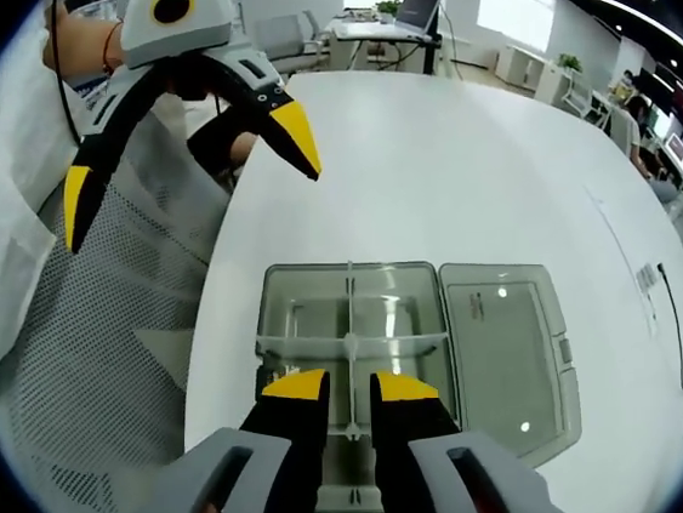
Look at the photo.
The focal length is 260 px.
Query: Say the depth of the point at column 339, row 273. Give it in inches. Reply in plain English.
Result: That's 6.9in.
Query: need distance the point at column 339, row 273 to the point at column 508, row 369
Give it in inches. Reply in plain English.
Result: 5.7in
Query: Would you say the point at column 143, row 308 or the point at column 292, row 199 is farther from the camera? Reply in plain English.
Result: The point at column 292, row 199 is the more distant one.
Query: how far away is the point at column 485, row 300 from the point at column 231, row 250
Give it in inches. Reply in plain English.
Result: About 9.3in, straight-line.
